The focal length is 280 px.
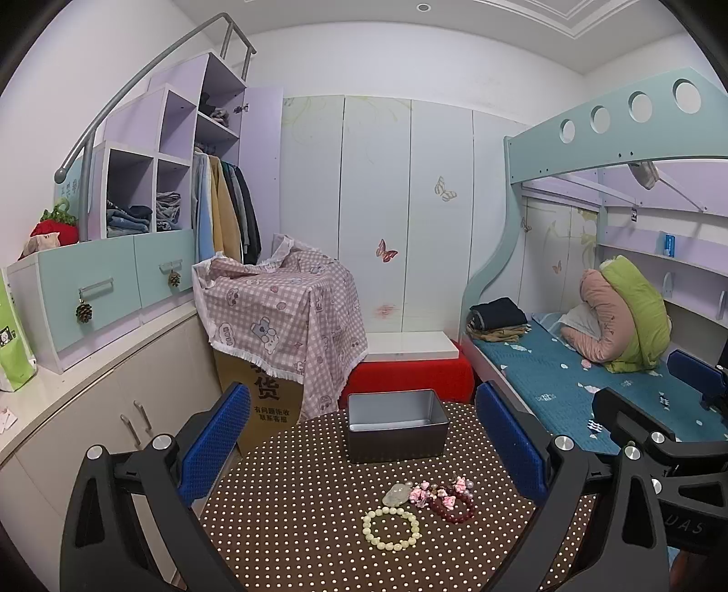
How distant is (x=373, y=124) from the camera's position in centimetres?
143.3

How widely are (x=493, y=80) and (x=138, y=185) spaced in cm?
213.3

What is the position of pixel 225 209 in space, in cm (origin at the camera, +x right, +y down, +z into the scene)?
(-63.4, -43.4, 111.6)

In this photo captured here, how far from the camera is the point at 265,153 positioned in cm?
139.1

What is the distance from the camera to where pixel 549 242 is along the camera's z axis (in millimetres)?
1616

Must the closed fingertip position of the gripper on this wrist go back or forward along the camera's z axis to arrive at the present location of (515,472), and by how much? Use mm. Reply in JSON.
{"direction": "back", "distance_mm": 61}

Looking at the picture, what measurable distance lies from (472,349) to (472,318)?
0.634 feet

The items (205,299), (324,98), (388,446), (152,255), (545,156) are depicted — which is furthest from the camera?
(324,98)

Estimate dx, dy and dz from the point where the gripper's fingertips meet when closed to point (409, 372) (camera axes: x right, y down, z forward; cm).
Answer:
(23.0, 31.9, 131.6)

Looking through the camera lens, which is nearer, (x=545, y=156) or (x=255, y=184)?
(x=545, y=156)

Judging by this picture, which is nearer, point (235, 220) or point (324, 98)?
point (235, 220)

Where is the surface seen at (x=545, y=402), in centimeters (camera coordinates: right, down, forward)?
(70.7, 38.2, 89.5)

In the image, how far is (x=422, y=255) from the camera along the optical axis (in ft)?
5.431

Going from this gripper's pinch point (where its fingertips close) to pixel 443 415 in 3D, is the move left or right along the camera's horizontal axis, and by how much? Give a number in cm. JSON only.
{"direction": "right", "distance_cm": 11.7}

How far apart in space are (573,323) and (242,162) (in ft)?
7.102

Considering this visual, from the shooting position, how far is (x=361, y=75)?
1.331 m

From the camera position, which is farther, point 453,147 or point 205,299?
point 453,147

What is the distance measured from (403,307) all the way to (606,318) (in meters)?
1.230

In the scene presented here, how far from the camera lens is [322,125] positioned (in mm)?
1423

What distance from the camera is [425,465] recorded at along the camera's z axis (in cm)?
36.4

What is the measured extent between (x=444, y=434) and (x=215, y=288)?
0.912m

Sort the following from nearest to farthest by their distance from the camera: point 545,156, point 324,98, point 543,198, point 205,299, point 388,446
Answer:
point 388,446, point 205,299, point 545,156, point 324,98, point 543,198

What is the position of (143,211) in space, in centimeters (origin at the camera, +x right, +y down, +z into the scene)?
(-75.0, -31.7, 69.2)

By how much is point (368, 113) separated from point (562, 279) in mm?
1733

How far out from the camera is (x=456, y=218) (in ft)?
5.230

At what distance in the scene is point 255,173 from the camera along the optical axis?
1411 mm

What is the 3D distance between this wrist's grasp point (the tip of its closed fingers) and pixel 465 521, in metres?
0.292
